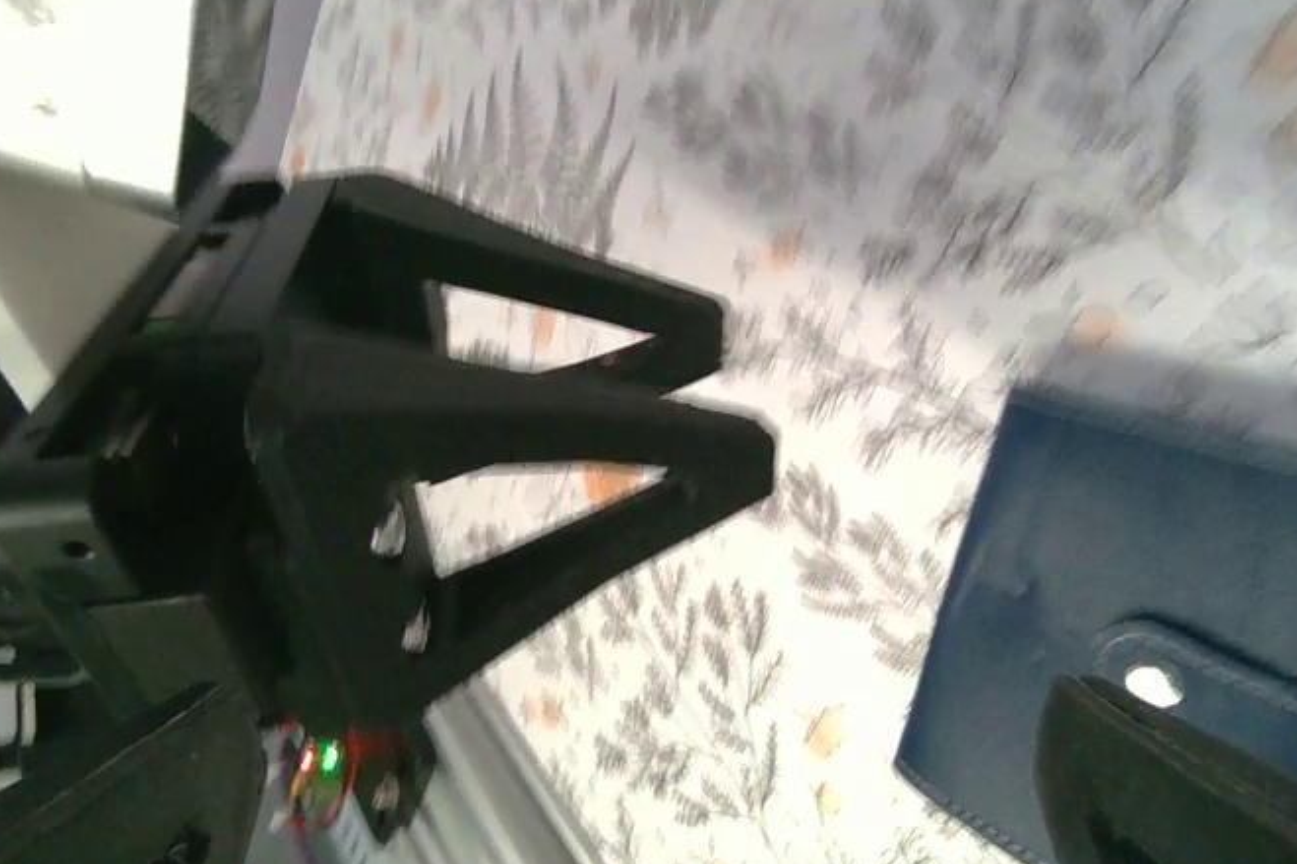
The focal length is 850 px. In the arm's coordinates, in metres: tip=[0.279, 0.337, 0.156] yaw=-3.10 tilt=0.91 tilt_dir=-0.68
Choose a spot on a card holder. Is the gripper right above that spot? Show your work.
Card holder: pixel (1166, 563)
Spot straight below the gripper: (1086, 614)
Offset right in the image: about 0.015 m
Offset up in the image: about 0.011 m
Image right, in the arm's axes = (cos(yaw), sin(yaw)) = (cos(-3.10), sin(-3.10)) = (-0.999, -0.042)
Image up, in the arm's axes = (-sin(yaw), cos(yaw)) = (0.042, -0.999)
Move = offset right * image right + offset up * image up = 0.015 * (-0.999, -0.042) + 0.011 * (0.042, -0.999) = (-0.015, -0.012) m
Target = tip + move = (0.279, 0.337) + (-0.015, -0.012) = (0.264, 0.325) m
Length of the move = sqrt((-0.015)^2 + (-0.012)^2) = 0.019 m
Lined up (within 0.02 m)? 0.019 < 0.02, so yes
